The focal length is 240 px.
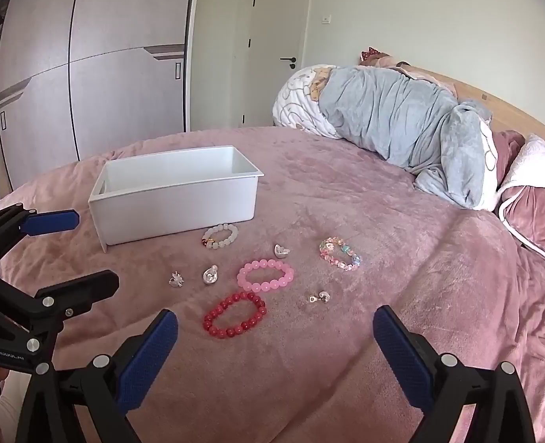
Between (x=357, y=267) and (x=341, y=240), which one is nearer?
(x=357, y=267)

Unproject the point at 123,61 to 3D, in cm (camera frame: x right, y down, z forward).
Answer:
(-107.8, -119.2, 122.2)

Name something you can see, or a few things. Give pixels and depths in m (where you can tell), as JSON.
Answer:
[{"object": "pink bead bracelet", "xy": [265, 276]}, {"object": "pastel mixed-bead bracelet", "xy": [340, 254]}, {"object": "white bead bracelet", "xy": [219, 235]}, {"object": "red bead bracelet", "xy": [234, 315]}, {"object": "white rectangular box", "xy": [173, 196], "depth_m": 0.363}]

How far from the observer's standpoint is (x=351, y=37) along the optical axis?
1364 millimetres

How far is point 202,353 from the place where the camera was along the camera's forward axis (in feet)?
0.706

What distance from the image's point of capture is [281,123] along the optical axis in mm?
1148

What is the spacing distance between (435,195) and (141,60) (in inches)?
78.18

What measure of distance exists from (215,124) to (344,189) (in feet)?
7.999

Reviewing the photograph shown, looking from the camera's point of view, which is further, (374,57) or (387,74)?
(374,57)

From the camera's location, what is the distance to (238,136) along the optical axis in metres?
0.868

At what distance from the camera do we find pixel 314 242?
407 mm

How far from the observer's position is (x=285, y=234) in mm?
421

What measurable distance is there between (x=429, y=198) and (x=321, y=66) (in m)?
0.898

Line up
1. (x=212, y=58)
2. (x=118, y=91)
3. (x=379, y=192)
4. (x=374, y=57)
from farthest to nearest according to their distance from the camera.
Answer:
(x=212, y=58)
(x=118, y=91)
(x=374, y=57)
(x=379, y=192)

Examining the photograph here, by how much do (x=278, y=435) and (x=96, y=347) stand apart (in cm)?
23.0

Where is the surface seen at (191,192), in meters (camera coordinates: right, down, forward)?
(-0.129, -0.048, 0.373)

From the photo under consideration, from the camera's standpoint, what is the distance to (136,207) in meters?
0.342

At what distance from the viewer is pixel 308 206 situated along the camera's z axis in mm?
519
